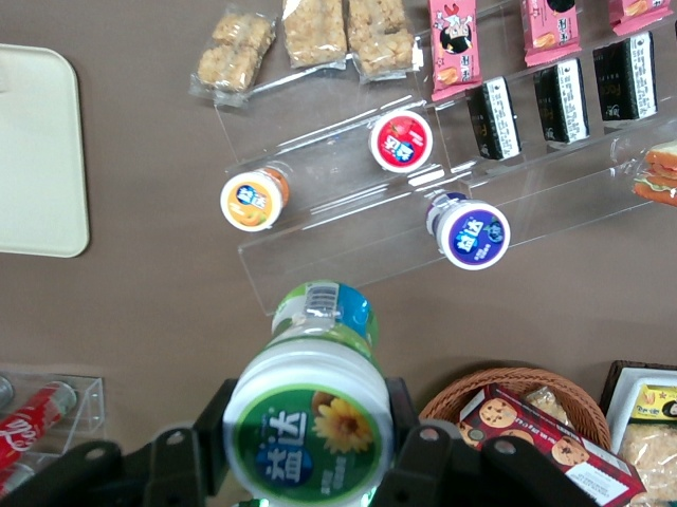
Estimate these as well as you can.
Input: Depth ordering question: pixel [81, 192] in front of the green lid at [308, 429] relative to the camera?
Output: No
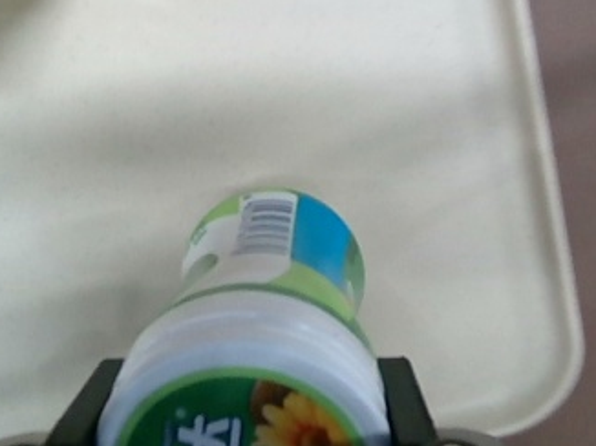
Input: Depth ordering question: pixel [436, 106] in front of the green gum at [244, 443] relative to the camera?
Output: No
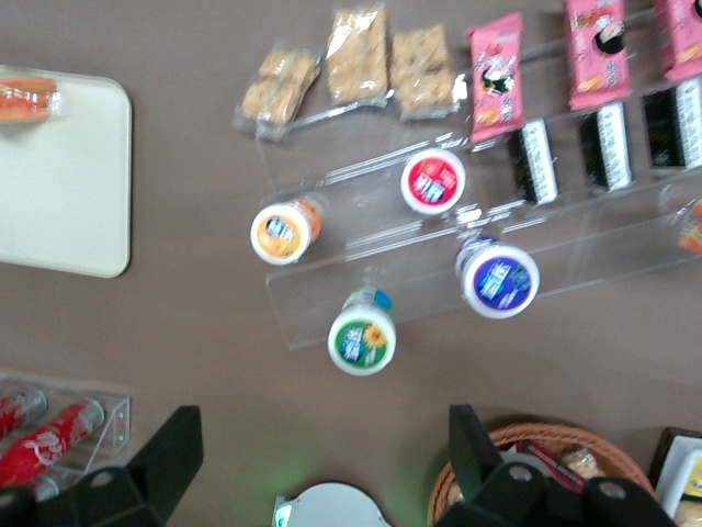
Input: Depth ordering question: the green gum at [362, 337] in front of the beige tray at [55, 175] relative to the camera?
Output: Yes
